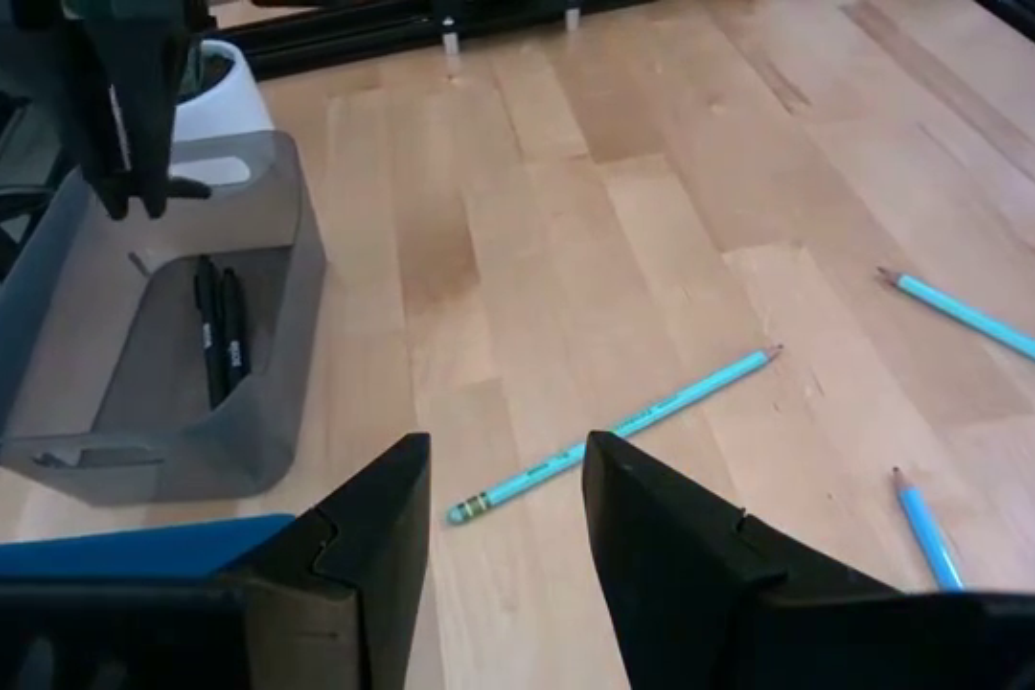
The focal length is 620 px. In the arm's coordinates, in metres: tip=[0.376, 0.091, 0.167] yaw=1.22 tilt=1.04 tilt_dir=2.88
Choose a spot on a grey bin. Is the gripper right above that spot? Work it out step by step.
Grey bin: pixel (250, 414)
Going straight down, the gripper lands at: (552, 675)
Error right in the picture: about -0.115 m
Error up in the picture: about 0.089 m
Picture right, in the arm's axes = (cos(yaw), sin(yaw)) = (cos(1.22), sin(1.22)) = (0.344, 0.939)
Picture up, in the arm's axes = (-sin(yaw), cos(yaw)) = (-0.939, 0.344)
Move = error right * picture right + error up * picture up = -0.115 * (0.344, 0.939) + 0.089 * (-0.939, 0.344) = (-0.123, -0.077) m
New position = tip + move = (0.376, 0.091) + (-0.123, -0.077) = (0.253, 0.014) m
Length of the move = sqrt((-0.123)^2 + (-0.077)^2) = 0.145 m
Lined up (within 0.02 m)? 0.145 >= 0.02, so no
